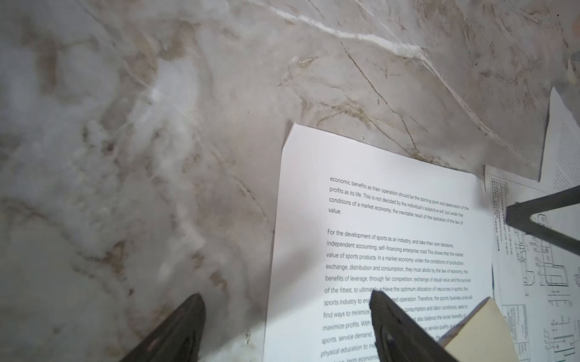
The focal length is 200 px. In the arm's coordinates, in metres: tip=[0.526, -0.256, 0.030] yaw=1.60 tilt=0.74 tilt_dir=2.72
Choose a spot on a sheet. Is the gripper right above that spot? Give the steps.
Sheet: at (383, 220)
Spot straight below the gripper: (271, 295)
Error right in the picture ≈ 0.084 m
Error up in the picture ≈ 0.039 m
Picture right, in the arm's axes = (cos(yaw), sin(yaw)) = (cos(1.60), sin(1.60)) = (-0.029, 1.000)
Picture up, in the arm's axes = (-sin(yaw), cos(yaw)) = (-1.000, -0.029)
Move = error right × picture right + error up × picture up = 0.084 × (-0.029, 1.000) + 0.039 × (-1.000, -0.029) = (-0.041, 0.083) m
New position = tip + move = (0.526, -0.256) + (-0.041, 0.083) = (0.485, -0.173) m
Distance to move = √((-0.041)² + 0.083²) = 0.093 m
Lined up (within 0.02 m)? 0.093 ≥ 0.02, so no
